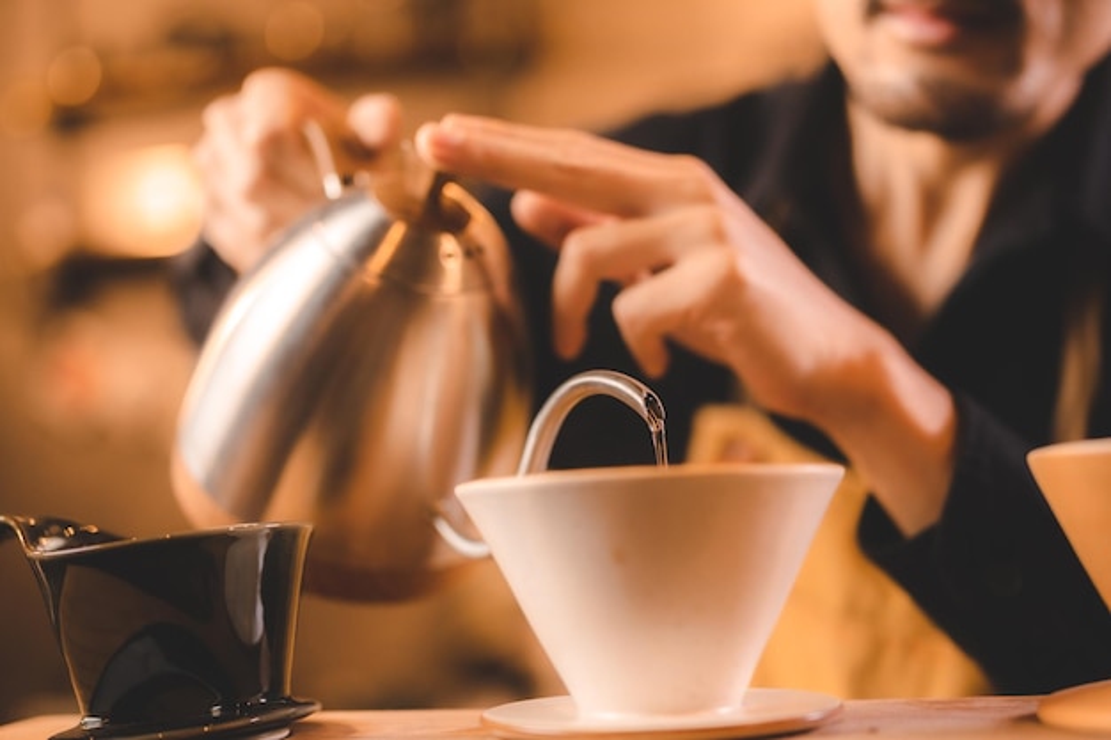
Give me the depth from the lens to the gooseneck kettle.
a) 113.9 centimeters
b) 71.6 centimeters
b

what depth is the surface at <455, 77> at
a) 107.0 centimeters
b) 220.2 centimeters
a

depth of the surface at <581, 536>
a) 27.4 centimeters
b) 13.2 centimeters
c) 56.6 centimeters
c

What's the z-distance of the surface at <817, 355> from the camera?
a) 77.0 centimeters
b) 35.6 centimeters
a

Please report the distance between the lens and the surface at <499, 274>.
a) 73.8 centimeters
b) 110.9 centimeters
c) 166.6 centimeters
a

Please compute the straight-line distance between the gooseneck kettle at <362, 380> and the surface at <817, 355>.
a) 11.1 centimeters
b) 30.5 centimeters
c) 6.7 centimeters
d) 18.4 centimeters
d

